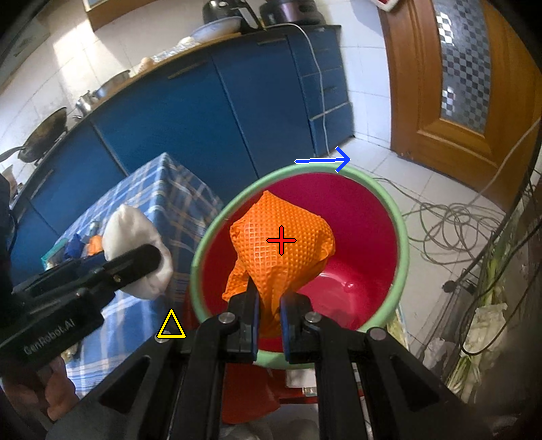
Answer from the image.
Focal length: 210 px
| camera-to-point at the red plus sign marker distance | 11.0 centimeters |
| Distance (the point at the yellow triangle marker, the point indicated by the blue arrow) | 120.1 centimeters |
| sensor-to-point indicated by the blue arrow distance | 112.2 centimeters |
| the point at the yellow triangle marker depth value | 17.8 centimeters |
